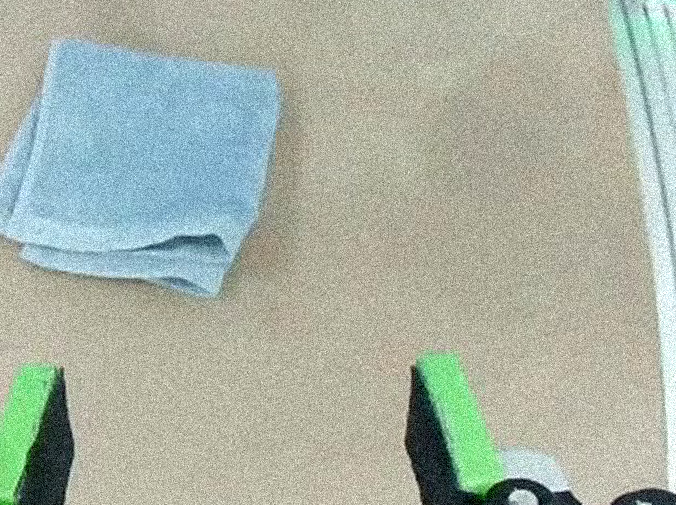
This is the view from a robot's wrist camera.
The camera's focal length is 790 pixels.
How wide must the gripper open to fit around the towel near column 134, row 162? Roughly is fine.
0.19 m.
